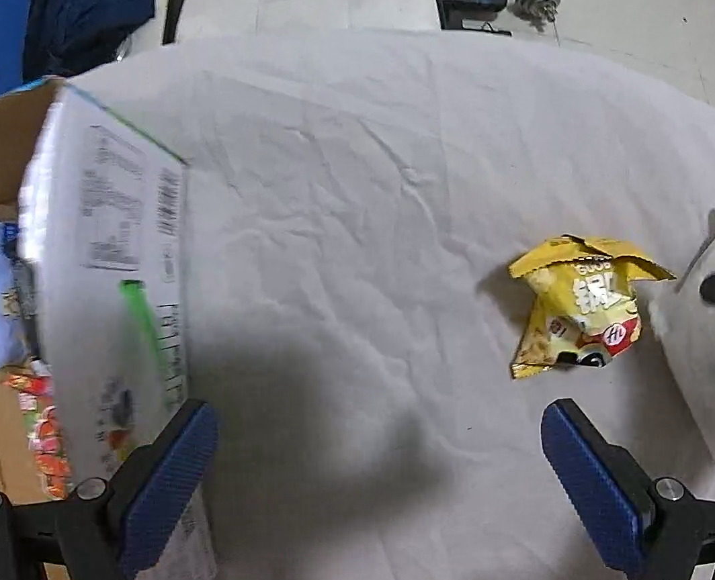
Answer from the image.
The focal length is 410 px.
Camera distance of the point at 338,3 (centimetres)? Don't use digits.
fifty-one centimetres

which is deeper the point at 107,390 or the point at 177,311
the point at 177,311

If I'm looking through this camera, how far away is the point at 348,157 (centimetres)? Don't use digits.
twenty centimetres

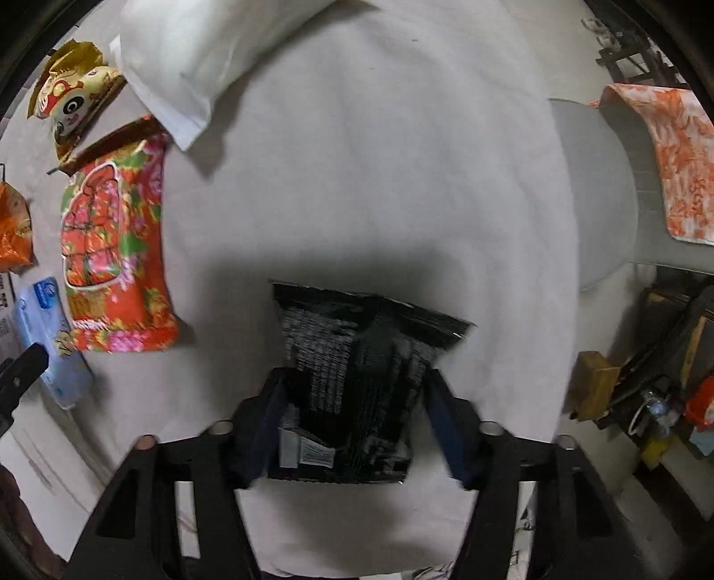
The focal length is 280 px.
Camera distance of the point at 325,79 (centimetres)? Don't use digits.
eleven centimetres

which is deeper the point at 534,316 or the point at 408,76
the point at 534,316

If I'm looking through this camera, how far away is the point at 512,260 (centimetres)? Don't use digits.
fifteen centimetres

